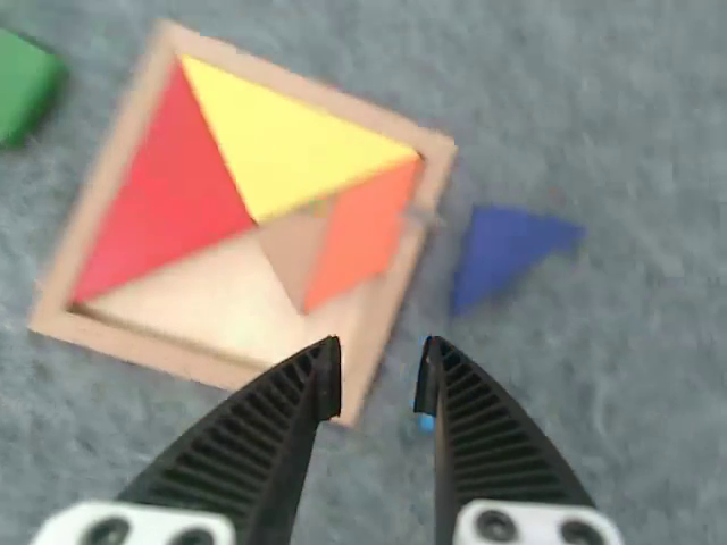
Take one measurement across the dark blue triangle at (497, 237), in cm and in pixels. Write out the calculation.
Real span ~ 3.5 cm
Opposite edges: (478, 205), (519, 274)
Span in pixels = sqrt((519 - 478)**2 + (274 - 205)**2) = 80 px
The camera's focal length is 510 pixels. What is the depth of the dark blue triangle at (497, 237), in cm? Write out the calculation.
Distance from the camera = focal length * real span / span in pixels = 510 * 3.5 / 80 = 22.3 cm
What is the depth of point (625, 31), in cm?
24.3
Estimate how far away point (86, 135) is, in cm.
19.9
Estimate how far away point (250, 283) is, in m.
0.209
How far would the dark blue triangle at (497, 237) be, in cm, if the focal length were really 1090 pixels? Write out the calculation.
Distance from the camera = focal length * real span / span in pixels = 1090 * 3.5 / 80 = 47.7 cm
